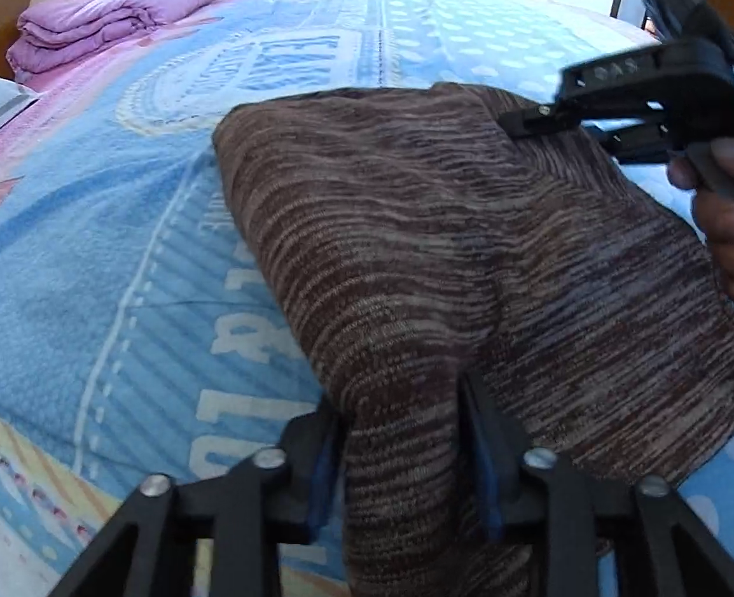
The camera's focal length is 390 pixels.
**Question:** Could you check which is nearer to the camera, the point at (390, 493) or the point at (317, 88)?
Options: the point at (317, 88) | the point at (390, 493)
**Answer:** the point at (390, 493)

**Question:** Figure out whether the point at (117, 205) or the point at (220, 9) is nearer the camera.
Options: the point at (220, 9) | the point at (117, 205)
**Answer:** the point at (117, 205)

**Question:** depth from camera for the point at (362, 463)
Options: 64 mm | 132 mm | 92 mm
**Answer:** 92 mm

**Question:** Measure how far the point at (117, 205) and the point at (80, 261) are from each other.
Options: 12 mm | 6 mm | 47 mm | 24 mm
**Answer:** 47 mm

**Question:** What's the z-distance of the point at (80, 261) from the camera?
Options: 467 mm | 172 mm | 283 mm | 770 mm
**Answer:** 172 mm

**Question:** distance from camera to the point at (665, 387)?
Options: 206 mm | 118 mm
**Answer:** 118 mm

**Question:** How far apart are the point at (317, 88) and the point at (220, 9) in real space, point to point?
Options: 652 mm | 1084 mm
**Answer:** 652 mm

